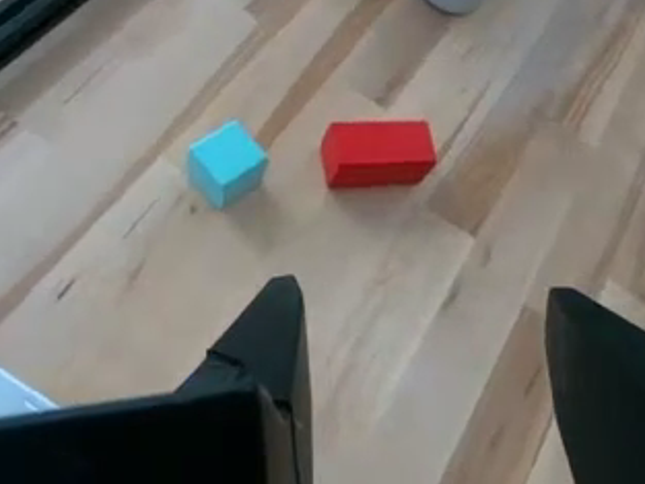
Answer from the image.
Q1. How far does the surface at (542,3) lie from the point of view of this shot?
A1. Approx. 19.4 in

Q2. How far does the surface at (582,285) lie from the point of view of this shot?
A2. Approx. 15.9 in

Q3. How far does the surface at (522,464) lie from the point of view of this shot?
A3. Approx. 14.0 in

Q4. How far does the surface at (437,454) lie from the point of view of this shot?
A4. Approx. 13.8 in

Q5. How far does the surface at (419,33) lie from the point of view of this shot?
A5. Approx. 17.9 in

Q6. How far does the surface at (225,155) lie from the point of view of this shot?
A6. Approx. 14.2 in

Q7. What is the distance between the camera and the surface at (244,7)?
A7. Approx. 17.1 in

